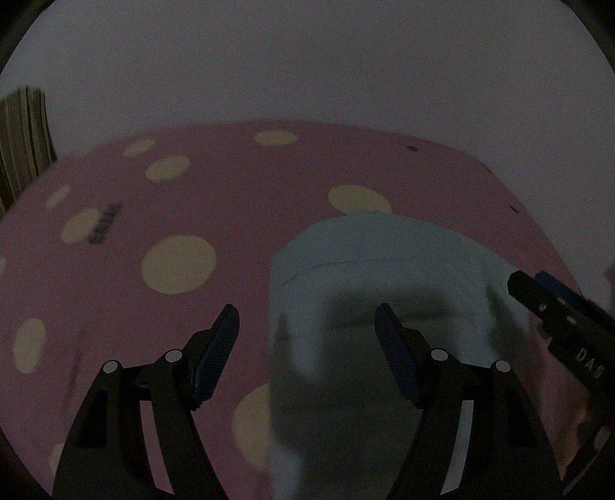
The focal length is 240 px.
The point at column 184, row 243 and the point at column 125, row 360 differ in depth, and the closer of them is the point at column 125, row 360.
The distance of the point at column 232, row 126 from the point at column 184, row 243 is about 43.8 cm.
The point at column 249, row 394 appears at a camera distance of 17.3 cm.
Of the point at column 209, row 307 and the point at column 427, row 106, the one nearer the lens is the point at column 209, row 307.
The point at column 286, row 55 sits 49.2 cm from the camera.
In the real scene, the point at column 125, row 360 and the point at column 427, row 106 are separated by 91.2 cm, point to point.
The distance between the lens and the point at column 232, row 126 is 56.7 cm.
